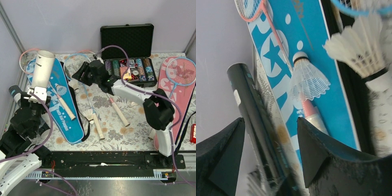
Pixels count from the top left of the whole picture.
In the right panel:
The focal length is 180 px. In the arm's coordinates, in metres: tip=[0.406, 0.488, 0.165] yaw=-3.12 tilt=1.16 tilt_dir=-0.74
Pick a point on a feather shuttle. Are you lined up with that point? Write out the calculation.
Feather shuttle: pixel (358, 49)
Spot straight below the gripper: (373, 102)
Gap right in the picture ≈ 0.003 m
Gap up in the picture ≈ 0.063 m
Picture right, in the arm's axes = (cos(yaw), sin(yaw)) = (cos(-3.12), sin(-3.12)) = (-1.000, -0.022)
Picture up, in the arm's axes = (-sin(yaw), cos(yaw)) = (0.022, -1.000)
Move = gap right × picture right + gap up × picture up = 0.003 × (-1.000, -0.022) + 0.063 × (0.022, -1.000) = (-0.002, -0.063) m
Target = tip + move = (0.406, 0.488) + (-0.002, -0.063) = (0.404, 0.425) m
Length of the move = √((-0.002)² + (-0.063)²) = 0.063 m
Lined up (within 0.02 m)? 0.063 ≥ 0.02, so no
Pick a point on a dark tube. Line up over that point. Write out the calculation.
Dark tube: pixel (248, 94)
Spot straight below the gripper: (373, 102)
Gap right in the picture ≈ -0.304 m
Gap up in the picture ≈ -0.025 m (measured in the arm's xy plane; from this camera angle, the point appears above the landing spot)
Picture right, in the arm's axes = (cos(yaw), sin(yaw)) = (cos(-3.12), sin(-3.12)) = (-1.000, -0.022)
Picture up, in the arm's axes = (-sin(yaw), cos(yaw)) = (0.022, -1.000)
Move = gap right × picture right + gap up × picture up = -0.304 × (-1.000, -0.022) + (-0.025) × (0.022, -1.000) = (0.303, 0.032) m
Target = tip + move = (0.406, 0.488) + (0.303, 0.032) = (0.709, 0.520) m
Length of the move = √(0.303² + 0.032²) = 0.305 m
Lined up before moving (within 0.02 m)? 0.305 ≥ 0.02, so no
